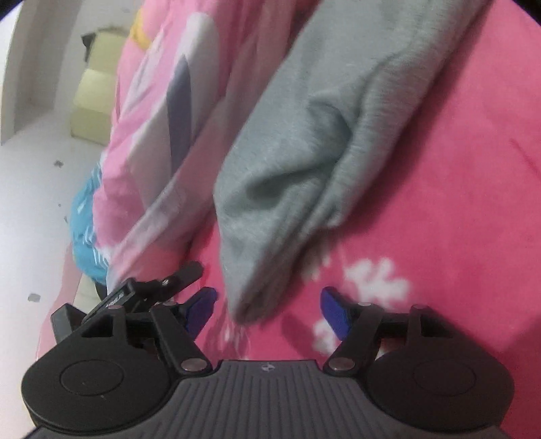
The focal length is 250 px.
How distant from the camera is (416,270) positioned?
0.339 ft

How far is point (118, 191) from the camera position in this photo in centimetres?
39.2

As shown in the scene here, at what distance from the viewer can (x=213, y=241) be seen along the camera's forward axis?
0.443 m

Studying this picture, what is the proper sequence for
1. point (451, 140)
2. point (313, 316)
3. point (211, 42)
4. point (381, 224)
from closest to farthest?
point (451, 140) < point (381, 224) < point (313, 316) < point (211, 42)

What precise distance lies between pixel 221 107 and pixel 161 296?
0.936 ft

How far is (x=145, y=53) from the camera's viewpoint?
1.224 feet

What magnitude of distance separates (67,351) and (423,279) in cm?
13.8

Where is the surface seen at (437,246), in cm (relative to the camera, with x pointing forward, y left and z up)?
(9.7, -7.8, -0.7)

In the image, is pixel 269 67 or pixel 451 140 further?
pixel 269 67

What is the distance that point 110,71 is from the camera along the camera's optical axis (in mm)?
1552

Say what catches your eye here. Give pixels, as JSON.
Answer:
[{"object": "grey fleece garment", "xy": [304, 152]}, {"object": "floor", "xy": [34, 236]}]

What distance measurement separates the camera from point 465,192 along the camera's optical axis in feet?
0.288

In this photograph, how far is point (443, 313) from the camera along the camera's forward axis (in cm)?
8.4

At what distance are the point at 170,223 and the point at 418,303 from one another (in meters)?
0.430

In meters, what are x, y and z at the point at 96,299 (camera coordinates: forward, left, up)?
(1.106, 0.936, -0.373)

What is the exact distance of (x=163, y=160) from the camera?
0.370 meters

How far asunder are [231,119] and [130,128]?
0.699 ft

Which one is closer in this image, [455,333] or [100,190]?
[455,333]
